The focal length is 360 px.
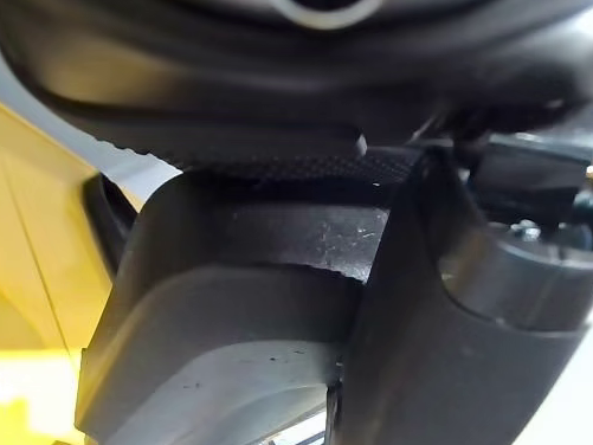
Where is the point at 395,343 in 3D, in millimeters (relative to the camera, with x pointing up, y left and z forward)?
(-23, -19, 65)

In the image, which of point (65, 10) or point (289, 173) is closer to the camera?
point (65, 10)

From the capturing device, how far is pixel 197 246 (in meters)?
0.084

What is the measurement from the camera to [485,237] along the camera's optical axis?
0.160ft

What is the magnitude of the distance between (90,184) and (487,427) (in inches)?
24.15

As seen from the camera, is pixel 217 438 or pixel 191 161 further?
pixel 217 438

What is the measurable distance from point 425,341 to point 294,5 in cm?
5.4

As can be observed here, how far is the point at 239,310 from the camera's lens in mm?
86

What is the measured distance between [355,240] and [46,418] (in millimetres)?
351

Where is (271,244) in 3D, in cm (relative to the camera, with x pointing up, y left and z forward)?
(-0.5, 0.6, 8.3)

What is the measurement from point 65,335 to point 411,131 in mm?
425

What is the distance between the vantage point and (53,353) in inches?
13.65

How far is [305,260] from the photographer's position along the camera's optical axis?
8.0cm

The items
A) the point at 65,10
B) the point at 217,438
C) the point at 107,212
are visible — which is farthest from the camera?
the point at 107,212

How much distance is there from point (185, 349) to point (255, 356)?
0.061ft

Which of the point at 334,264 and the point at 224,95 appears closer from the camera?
the point at 224,95

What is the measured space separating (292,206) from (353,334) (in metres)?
0.034

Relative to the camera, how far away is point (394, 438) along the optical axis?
0.249 ft

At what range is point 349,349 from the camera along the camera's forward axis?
0.275ft

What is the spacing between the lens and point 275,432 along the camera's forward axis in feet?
0.425

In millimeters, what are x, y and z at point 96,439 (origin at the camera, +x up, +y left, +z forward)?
(-86, 79, 142)

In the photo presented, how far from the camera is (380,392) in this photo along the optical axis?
0.069 m

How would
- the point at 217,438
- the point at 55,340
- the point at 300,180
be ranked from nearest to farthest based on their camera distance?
the point at 300,180
the point at 217,438
the point at 55,340
